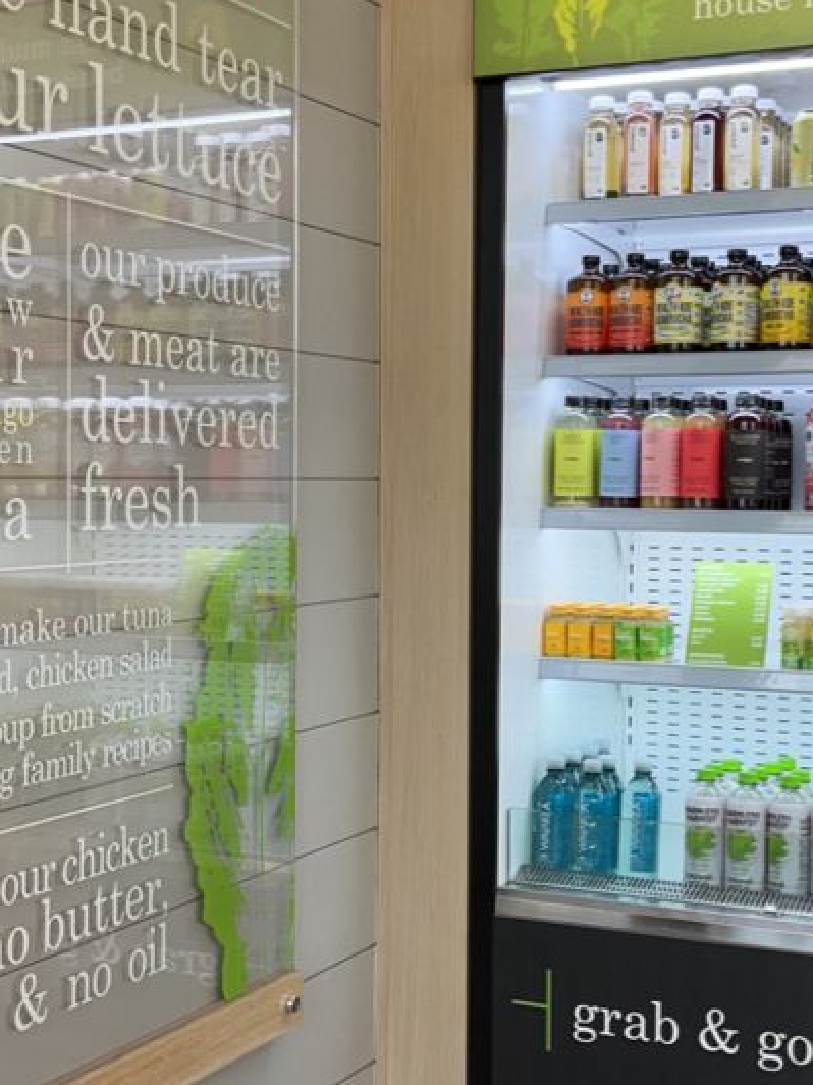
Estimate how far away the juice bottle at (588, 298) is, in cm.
312.9
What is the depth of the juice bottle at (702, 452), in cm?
302.3
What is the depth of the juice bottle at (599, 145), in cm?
312.3
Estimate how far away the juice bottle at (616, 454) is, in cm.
311.1
